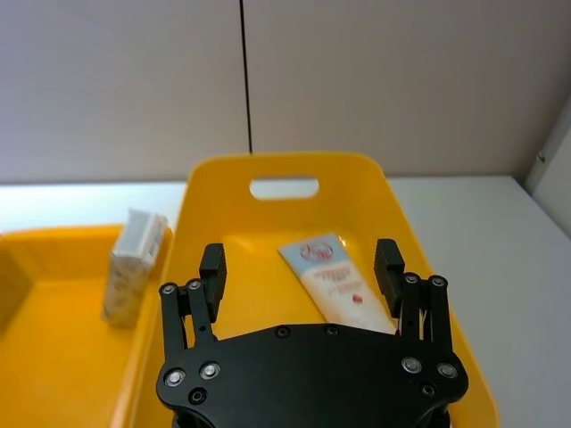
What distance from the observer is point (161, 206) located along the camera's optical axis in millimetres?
488

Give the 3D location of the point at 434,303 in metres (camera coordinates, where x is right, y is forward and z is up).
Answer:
(0.061, 0.144, -0.038)

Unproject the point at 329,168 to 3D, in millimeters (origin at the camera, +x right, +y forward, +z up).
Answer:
(48, 394, 49)

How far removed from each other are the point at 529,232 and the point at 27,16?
0.626 metres

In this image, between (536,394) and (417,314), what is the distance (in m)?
0.246

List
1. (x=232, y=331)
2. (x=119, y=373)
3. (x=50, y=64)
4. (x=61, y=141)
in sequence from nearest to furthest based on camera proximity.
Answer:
(x=119, y=373) < (x=232, y=331) < (x=50, y=64) < (x=61, y=141)

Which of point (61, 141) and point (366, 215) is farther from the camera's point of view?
point (61, 141)

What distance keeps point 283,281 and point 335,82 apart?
240 mm

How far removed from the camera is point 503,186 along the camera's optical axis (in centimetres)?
51.4

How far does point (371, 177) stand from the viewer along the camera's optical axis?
378 mm

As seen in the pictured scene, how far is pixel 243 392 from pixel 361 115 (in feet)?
1.310

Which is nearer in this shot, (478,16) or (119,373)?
(119,373)

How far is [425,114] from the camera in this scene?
0.448 m

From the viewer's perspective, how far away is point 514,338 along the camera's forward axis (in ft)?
1.090

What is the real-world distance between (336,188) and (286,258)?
10.0 centimetres

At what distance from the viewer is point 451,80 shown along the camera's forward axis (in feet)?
1.374

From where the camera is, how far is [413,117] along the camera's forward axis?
17.72 inches

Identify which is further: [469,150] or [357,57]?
[469,150]

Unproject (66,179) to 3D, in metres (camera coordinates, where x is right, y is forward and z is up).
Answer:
(-0.323, 0.508, 0.049)

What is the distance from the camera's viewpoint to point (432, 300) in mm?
146

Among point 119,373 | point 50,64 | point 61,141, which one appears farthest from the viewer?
point 61,141

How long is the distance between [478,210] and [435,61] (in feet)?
0.674

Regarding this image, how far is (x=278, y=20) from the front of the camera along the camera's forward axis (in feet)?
1.194
